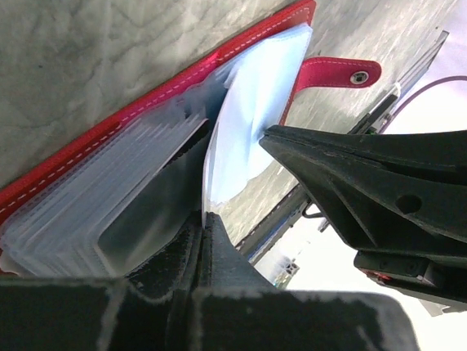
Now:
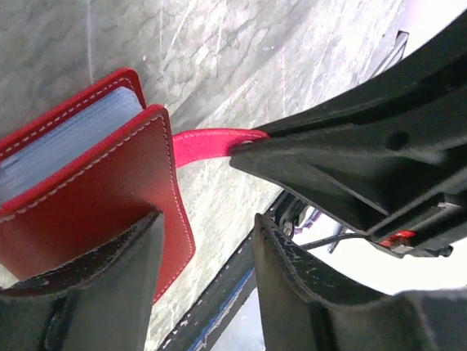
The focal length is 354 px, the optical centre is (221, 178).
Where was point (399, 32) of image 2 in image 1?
[443, 31]
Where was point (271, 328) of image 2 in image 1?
on the gripper
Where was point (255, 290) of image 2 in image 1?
[279, 240]
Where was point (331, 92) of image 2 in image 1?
[392, 67]
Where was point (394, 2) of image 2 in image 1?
out of view
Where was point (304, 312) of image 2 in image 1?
on the gripper
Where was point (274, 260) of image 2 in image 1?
on the gripper
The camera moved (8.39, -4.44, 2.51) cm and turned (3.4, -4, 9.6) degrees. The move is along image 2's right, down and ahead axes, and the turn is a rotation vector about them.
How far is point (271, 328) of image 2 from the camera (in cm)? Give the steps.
Match in image 1: it moves with the camera, so can't triangulate
Depth by eye ≈ 9.7 cm
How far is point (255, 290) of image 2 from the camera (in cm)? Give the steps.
Match in image 1: (279, 240)
Lens distortion: small
With the camera's turn undone = (279, 240) rotated by (-3.4, 4, -9.6) degrees = (317, 250)
Parallax in x = 317 − 255 = 62 px
Pixels from centre = 317 − 221 = 96 px
Depth = (focal length × move right − pixels from centre × move ahead) ÷ parallax = (354 × 8.39 − 96 × 2.51) ÷ 62 = (2970.06 − 240.96) ÷ 62 = 2729.1 ÷ 62 = 44.0 cm
